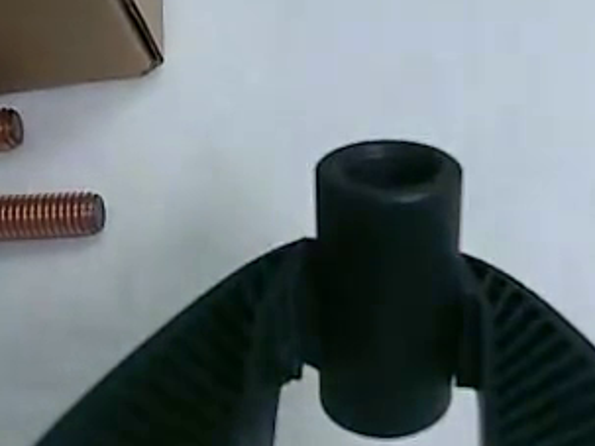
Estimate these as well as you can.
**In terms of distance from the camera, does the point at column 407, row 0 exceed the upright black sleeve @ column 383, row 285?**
Yes.

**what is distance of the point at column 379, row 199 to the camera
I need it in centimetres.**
10.9 cm.

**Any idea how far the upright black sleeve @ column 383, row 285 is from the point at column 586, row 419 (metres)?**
0.031 m.

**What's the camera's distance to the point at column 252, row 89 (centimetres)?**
20.2 cm.

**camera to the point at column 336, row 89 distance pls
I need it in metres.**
0.198 m.

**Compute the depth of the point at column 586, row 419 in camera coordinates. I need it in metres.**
0.095 m.

